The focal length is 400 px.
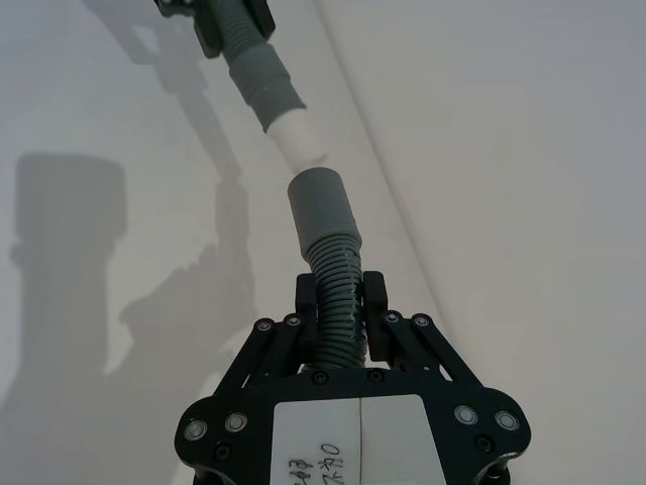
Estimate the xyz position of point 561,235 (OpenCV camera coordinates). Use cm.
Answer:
(26.1, -0.7, 43.4)

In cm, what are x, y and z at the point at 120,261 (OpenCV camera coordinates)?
(-11.7, 1.1, 22.6)

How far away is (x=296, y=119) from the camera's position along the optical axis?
188 millimetres

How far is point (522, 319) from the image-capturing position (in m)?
0.486

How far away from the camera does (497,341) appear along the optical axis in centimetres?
51.4

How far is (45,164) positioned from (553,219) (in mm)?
462

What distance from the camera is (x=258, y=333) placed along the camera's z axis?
0.461 ft

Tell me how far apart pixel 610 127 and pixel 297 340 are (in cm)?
40.4

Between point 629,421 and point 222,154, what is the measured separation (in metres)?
0.509

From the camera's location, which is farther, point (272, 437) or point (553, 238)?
point (553, 238)

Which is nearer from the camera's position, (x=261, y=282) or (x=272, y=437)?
(x=272, y=437)

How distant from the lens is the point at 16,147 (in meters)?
0.208

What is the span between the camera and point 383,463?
3.52 inches

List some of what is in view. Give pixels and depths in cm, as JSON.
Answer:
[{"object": "collar", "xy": [321, 207], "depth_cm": 17.0}]

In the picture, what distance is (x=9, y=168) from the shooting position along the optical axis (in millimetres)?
205

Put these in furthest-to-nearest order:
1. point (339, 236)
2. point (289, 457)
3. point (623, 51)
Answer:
point (623, 51)
point (339, 236)
point (289, 457)

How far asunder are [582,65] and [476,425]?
1.408 feet

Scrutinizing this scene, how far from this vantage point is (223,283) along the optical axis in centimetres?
26.5
